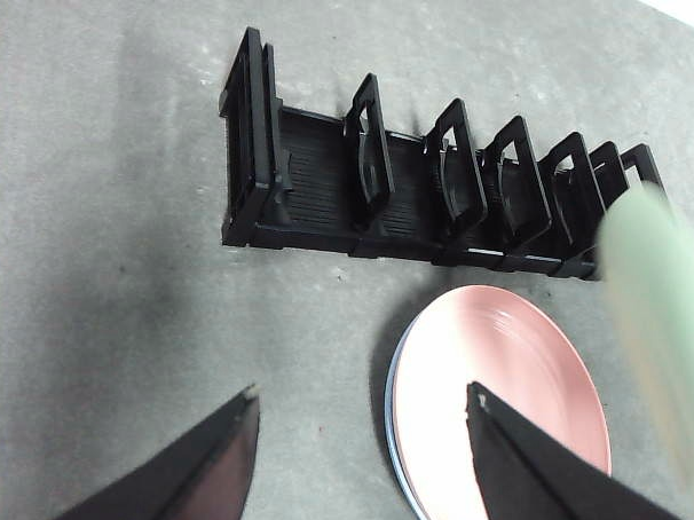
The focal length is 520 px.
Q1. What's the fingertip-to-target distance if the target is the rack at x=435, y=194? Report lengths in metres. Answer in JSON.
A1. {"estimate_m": 0.343}

